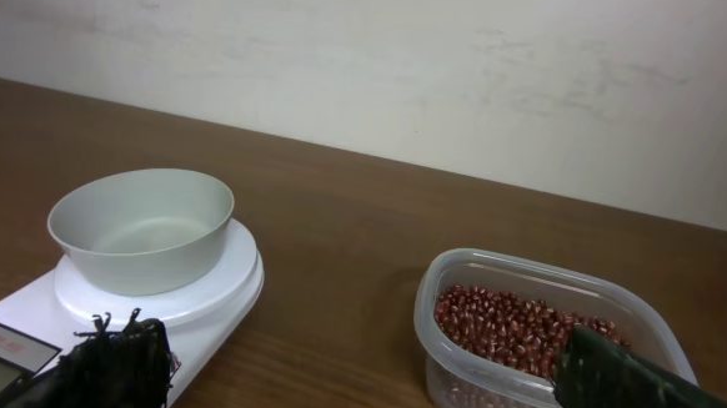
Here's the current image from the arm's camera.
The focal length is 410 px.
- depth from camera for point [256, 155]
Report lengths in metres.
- 0.600 metres
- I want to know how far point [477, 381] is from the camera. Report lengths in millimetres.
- 221 millimetres
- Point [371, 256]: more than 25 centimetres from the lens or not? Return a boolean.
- true
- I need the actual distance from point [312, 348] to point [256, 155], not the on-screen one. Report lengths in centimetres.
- 36.3 centimetres
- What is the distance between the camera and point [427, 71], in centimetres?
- 56.7 centimetres
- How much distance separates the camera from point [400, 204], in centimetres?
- 51.7 centimetres
